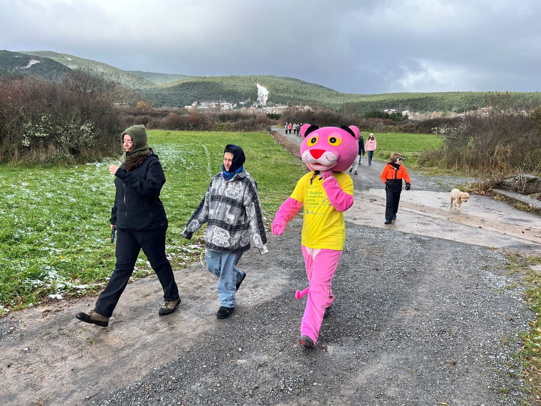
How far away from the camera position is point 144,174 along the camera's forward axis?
3.85 metres

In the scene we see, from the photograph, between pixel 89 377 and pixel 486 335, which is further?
pixel 486 335

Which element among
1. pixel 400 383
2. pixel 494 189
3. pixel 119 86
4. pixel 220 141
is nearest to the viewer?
pixel 400 383

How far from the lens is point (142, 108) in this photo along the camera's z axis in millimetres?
75188

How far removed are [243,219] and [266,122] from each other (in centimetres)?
5971

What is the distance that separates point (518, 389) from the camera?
10.1ft

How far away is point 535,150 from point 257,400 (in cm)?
1808

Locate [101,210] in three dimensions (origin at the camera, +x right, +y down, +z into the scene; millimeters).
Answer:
(-4258, 181, 9062)

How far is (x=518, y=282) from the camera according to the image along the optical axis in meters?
5.53

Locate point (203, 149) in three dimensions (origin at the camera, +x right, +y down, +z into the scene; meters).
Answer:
(-4.83, -3.86, 25.91)

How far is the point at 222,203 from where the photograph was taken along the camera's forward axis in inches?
163

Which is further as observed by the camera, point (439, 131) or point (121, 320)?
point (439, 131)

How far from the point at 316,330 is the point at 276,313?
35.7 inches

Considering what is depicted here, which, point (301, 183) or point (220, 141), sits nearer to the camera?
point (301, 183)

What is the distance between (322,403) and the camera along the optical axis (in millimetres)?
2891

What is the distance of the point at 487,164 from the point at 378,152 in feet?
40.2

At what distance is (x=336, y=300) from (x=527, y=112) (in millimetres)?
18942

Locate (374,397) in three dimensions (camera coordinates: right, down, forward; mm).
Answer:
(857, 1606, 2973)

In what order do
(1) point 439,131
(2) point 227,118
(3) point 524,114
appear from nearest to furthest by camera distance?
1. (3) point 524,114
2. (1) point 439,131
3. (2) point 227,118

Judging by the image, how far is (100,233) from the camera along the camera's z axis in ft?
23.8

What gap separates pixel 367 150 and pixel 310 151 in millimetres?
18653

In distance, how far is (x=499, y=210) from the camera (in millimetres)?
11086

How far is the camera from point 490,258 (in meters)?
6.73
